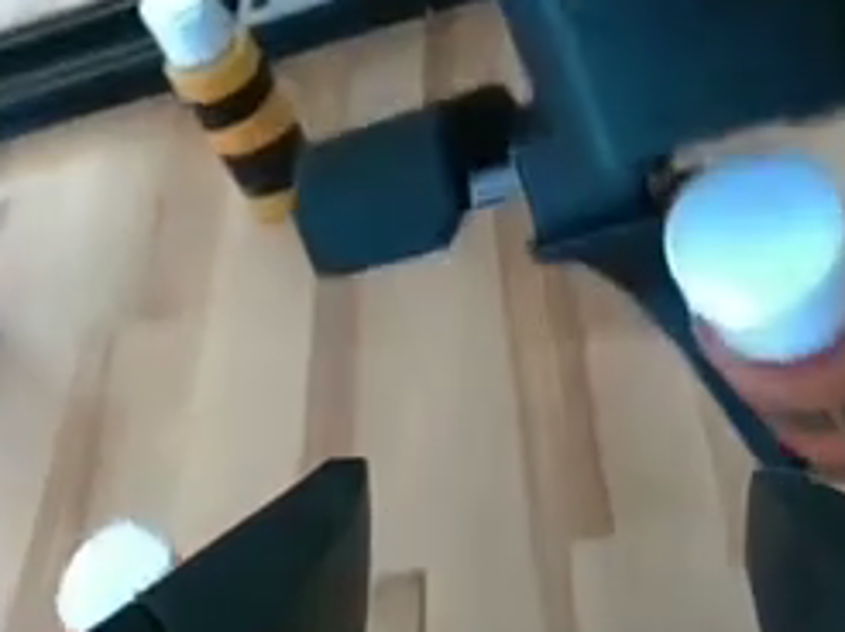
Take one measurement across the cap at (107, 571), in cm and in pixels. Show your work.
Real span: about 2.6 cm
Edge pixels: (56, 612), (155, 533)
Apparent span = sqrt((155 - 56)^2 + (612 - 533)^2) = 127 px
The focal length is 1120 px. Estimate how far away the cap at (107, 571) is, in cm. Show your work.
Depth = focal length * real span / apparent span = 1120 * 2.6 / 127 = 22.9 cm
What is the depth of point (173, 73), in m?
0.402
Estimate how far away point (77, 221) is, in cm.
49.3
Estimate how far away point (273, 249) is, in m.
0.440
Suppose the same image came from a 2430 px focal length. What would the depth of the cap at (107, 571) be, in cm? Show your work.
Depth = focal length * real span / apparent span = 2430 * 2.6 / 127 = 49.7 cm
